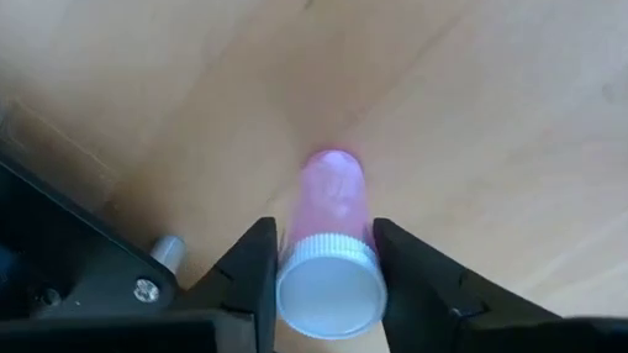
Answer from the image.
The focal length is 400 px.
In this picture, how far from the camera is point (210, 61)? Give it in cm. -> 13.0 cm
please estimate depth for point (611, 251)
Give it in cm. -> 15.8 cm
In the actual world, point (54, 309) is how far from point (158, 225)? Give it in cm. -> 4.9 cm
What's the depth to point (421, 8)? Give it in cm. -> 12.0 cm
